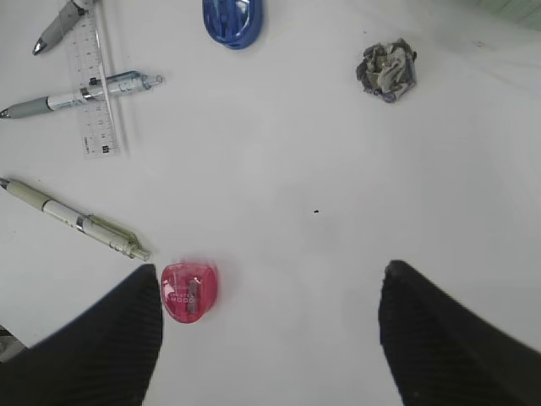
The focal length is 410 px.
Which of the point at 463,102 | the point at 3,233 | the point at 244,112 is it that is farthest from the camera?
the point at 3,233

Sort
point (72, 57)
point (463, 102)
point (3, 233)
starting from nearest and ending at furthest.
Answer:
point (463, 102) → point (72, 57) → point (3, 233)

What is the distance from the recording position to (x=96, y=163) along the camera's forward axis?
323 mm

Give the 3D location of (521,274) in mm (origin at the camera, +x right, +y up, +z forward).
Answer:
(147, -52, 246)

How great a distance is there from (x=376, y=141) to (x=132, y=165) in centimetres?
18.0

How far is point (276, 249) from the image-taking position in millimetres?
289

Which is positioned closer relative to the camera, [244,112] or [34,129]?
[244,112]

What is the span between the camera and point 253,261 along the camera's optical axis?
0.966 feet

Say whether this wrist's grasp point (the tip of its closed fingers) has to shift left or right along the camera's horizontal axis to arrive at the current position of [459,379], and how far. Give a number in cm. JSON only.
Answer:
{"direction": "right", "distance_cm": 3.5}

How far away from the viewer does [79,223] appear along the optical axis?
0.321m

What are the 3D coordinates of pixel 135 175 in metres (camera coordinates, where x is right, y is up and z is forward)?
(-0.103, 0.009, 0.314)

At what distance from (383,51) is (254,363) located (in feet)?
0.750

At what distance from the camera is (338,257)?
277mm

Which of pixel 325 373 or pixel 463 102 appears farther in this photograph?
pixel 325 373

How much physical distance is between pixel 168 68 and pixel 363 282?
20.1cm

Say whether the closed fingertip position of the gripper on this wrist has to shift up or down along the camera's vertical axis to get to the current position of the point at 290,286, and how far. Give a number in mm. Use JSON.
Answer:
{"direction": "down", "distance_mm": 44}

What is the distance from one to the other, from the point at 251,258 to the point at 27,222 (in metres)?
0.197

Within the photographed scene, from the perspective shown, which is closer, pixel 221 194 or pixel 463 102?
pixel 463 102

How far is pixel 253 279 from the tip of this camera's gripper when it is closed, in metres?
0.180

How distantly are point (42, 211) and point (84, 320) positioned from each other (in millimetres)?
285

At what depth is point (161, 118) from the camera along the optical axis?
0.304 meters

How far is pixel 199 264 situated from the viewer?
303 mm

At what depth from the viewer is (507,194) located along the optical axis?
0.802 ft

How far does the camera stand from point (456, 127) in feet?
0.816

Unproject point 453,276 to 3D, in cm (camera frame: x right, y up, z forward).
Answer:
(11.2, -5.5, 25.7)

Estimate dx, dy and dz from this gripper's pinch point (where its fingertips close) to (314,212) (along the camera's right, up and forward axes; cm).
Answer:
(2.9, 0.8, 15.7)

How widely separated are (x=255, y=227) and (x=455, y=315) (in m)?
0.210
